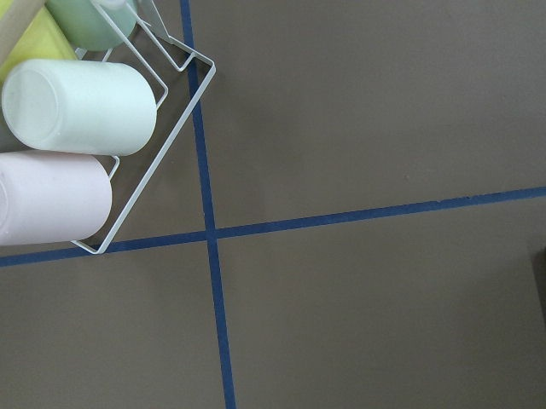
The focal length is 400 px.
depth at the point at (142, 44) (cm): 41.9
the point at (39, 364) distance to camera (cm): 38.9
camera-to-point at (266, 213) distance (cm): 40.3
Euclidean distance the point at (142, 44) to the point at (119, 389) (cm): 35.2
